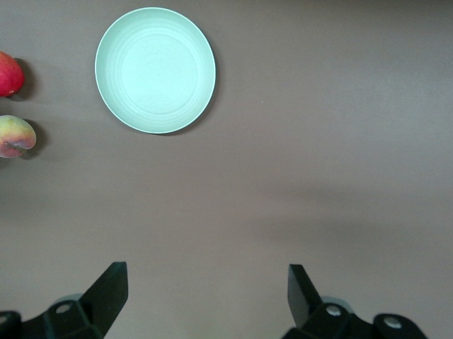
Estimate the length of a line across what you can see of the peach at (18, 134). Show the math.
True size ≈ 7.8 cm
Edges: (18, 117), (18, 156)
Apparent size = 156 - 117 = 39 px
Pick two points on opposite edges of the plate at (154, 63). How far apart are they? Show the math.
True size ≈ 22.9 cm
Edges: (95, 70), (214, 70)
Apparent size = 214 - 95 = 119 px
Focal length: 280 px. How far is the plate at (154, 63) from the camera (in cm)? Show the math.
Depth = focal length × true size / apparent size = 280 × 22.9 / 119 = 53.9 cm
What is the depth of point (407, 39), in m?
0.522
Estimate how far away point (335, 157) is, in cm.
56.3
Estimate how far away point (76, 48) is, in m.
0.530
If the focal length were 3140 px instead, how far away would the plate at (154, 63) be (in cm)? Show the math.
Depth = focal length × true size / apparent size = 3140 × 22.9 / 119 = 604.3 cm
